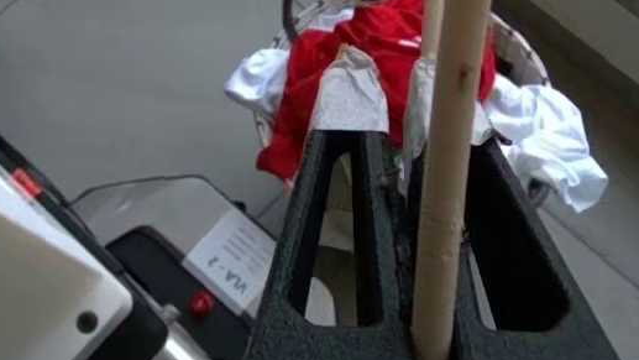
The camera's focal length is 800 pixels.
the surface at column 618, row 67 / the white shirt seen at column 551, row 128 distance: 40.5 centimetres
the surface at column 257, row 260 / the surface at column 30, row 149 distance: 53.7 centimetres
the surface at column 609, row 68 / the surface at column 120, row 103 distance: 81.4 centimetres
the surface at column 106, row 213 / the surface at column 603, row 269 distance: 75.7 centimetres
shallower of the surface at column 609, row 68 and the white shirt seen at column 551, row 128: the white shirt seen at column 551, row 128
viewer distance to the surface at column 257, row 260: 102.4 centimetres
